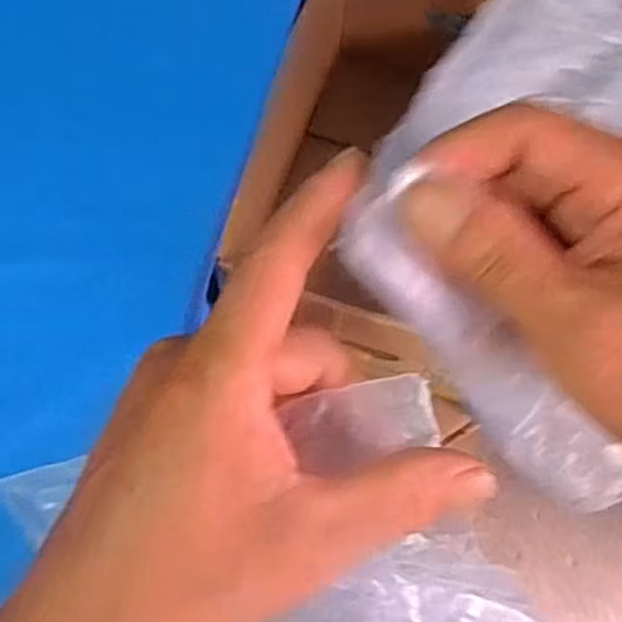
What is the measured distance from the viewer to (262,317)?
20.9 cm

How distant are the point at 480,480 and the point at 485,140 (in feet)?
0.330

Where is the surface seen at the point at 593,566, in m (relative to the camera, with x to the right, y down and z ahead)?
(0.367, 0.327, 0.972)

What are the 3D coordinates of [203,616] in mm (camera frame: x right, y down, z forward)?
(-28, 80, 201)

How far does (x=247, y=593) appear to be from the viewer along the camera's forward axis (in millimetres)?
204

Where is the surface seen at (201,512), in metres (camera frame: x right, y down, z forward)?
(-0.029, 0.053, 0.200)

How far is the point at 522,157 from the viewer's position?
0.212 m

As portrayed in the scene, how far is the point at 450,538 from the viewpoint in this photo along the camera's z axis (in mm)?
231

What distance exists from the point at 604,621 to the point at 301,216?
0.936 m

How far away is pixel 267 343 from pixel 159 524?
0.180ft

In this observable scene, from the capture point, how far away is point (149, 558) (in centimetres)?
19.7

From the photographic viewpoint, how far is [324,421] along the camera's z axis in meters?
0.245

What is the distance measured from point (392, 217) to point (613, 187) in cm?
6.3

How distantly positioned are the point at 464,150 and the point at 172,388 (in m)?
0.107

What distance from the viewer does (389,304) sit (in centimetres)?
21.6

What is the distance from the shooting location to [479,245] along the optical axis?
213 mm

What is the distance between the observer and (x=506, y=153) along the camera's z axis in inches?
8.30
